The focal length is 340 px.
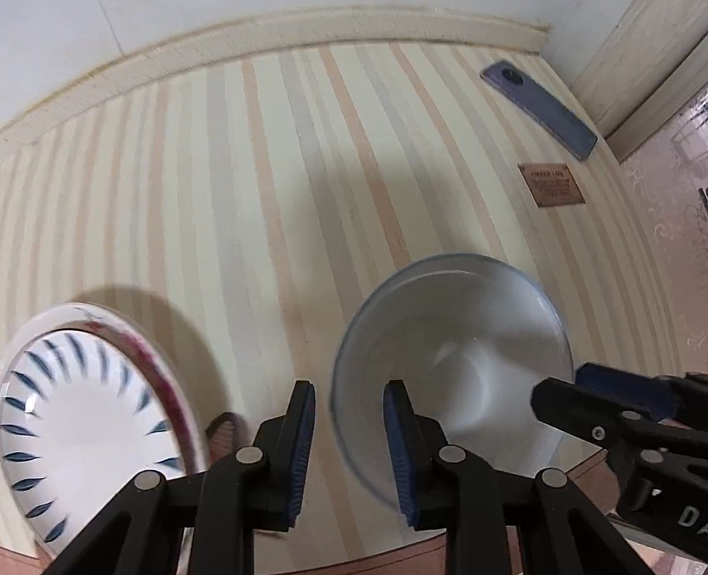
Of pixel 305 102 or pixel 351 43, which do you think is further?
pixel 351 43

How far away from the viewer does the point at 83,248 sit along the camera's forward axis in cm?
21.6

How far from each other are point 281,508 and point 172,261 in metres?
0.210

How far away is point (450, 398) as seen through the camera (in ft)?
0.517

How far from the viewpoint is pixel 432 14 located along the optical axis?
0.293 m

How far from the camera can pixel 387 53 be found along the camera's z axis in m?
0.309

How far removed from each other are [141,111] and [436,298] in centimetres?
32.6

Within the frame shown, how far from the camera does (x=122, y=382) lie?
6.71 inches

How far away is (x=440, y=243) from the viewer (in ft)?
0.818

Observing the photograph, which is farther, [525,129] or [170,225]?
[525,129]

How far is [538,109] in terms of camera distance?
1.007ft

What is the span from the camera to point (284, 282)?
228mm

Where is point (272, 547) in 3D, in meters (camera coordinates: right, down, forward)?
(-0.054, 0.175, 0.176)

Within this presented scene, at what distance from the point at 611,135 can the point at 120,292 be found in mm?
630

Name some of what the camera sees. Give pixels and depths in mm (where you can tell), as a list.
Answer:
- patterned curtain [677,233]
- pale moulding [287,36]: 285 mm
- table [244,190]: 244 mm

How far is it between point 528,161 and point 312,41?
10.18 inches

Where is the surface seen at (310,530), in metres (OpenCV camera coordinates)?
(-0.028, 0.160, 0.183)

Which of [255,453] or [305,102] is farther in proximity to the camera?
[305,102]
